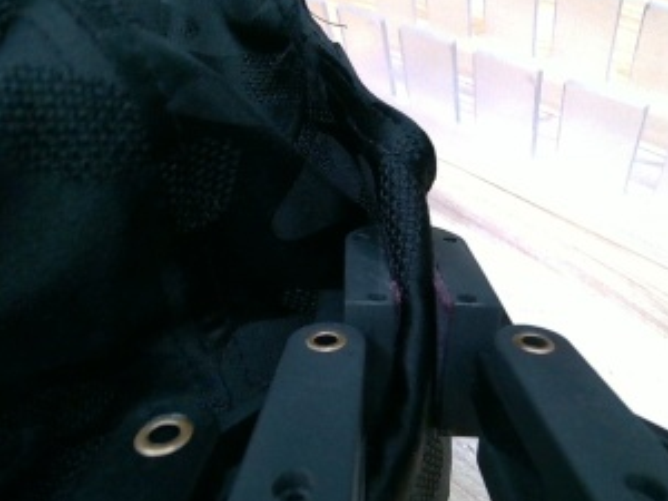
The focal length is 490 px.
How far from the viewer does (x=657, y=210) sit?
0.183 meters

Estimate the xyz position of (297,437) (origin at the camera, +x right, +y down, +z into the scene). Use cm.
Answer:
(-0.4, 2.1, 5.4)

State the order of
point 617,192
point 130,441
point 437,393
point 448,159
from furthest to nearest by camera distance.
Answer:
point 448,159
point 617,192
point 437,393
point 130,441

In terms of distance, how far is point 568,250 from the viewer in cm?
20.5

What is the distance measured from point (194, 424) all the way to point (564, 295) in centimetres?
17.3

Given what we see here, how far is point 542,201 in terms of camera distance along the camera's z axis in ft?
0.720

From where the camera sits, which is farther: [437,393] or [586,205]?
[586,205]

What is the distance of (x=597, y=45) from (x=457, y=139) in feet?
0.267

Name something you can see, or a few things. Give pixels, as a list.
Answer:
- black mesh cloth [116, 183]

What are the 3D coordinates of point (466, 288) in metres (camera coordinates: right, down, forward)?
(0.022, 0.006, 0.080)

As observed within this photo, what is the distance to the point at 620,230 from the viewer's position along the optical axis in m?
0.200

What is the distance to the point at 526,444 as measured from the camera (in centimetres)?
5.8

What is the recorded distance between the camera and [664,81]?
20.8 cm

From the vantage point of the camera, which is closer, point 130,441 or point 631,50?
point 130,441

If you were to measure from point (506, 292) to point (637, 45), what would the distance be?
0.422ft

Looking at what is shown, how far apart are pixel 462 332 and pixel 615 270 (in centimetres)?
15.3

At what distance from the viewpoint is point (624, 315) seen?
0.600 feet

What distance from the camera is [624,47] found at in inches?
8.47
